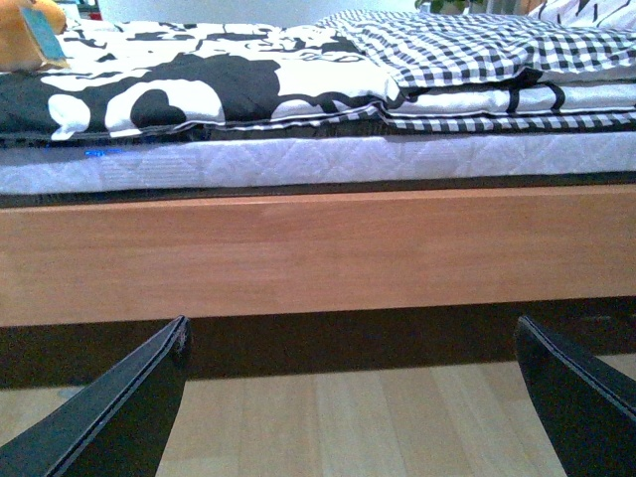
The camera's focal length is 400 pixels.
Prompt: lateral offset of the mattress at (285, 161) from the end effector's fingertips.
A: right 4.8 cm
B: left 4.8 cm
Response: B: left 4.8 cm

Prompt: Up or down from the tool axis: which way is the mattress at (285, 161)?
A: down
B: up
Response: A: down

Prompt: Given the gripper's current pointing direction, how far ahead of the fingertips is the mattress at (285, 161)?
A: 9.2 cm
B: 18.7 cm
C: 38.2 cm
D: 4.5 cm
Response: C: 38.2 cm

